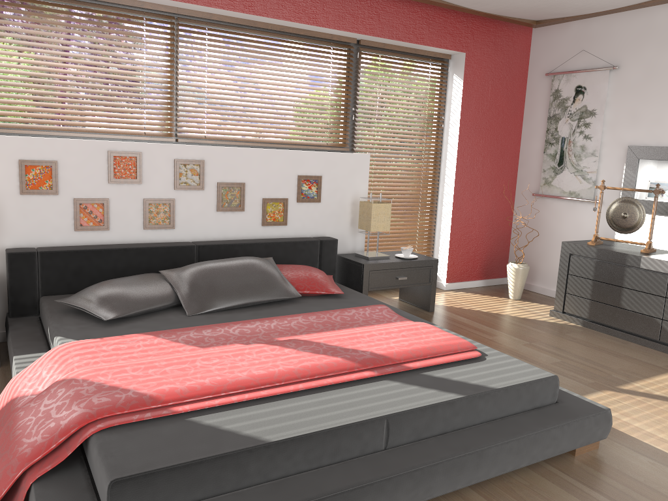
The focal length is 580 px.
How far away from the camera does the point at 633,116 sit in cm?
456

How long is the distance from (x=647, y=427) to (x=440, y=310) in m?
2.01

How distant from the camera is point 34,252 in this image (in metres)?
3.27

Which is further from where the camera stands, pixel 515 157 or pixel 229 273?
pixel 515 157

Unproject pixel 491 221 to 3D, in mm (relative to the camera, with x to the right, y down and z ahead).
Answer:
(1498, -276, 5500)

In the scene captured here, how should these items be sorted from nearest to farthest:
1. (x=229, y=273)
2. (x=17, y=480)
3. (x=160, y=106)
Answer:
1. (x=17, y=480)
2. (x=229, y=273)
3. (x=160, y=106)

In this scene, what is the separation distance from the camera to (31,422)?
1.95 meters

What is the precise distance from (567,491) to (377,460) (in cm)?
78

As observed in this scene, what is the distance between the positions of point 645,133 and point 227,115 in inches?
126

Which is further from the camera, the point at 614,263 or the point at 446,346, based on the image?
the point at 614,263

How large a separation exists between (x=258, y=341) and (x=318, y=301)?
2.99 ft

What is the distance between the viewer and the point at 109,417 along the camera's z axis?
1.86 m

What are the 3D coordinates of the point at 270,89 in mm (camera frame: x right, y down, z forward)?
(-473, -1202, 4306)

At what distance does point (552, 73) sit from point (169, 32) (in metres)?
3.30

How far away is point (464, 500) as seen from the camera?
6.82ft

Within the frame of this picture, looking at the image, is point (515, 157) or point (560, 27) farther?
point (515, 157)

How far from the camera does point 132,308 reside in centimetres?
295

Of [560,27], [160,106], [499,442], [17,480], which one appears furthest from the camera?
[560,27]

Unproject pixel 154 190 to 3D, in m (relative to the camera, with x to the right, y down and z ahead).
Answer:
(-1.16, -0.39, 3.73)

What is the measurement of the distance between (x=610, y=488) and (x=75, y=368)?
2101mm

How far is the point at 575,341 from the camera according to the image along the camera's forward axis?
400 centimetres

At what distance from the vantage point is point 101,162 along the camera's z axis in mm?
3539

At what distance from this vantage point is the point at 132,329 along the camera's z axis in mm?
2797
